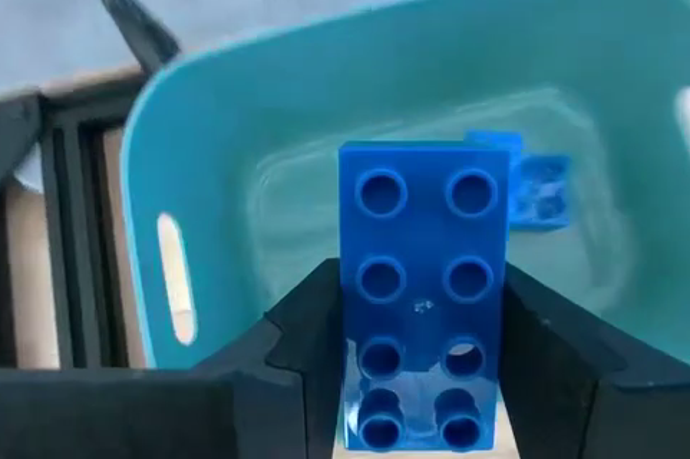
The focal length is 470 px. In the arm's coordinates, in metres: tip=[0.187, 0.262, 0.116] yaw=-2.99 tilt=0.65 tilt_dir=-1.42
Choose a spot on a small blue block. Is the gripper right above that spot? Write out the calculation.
Small blue block: pixel (423, 191)
Going straight down, the gripper lands at: (418, 287)
Error right in the picture: about -0.002 m
Error up in the picture: about 0.012 m
Picture right, in the arm's axes = (cos(yaw), sin(yaw)) = (cos(-2.99), sin(-2.99)) = (-0.989, -0.151)
Picture up, in the arm's axes = (-sin(yaw), cos(yaw)) = (0.151, -0.989)
Move = error right * picture right + error up * picture up = -0.002 * (-0.989, -0.151) + 0.012 * (0.151, -0.989) = (0.004, -0.012) m
Target = tip + move = (0.187, 0.262) + (0.004, -0.012) = (0.191, 0.250) m
Distance to move = sqrt(0.004^2 + (-0.012)^2) = 0.013 m
Lined up (within 0.02 m)? 0.013 < 0.02, so yes
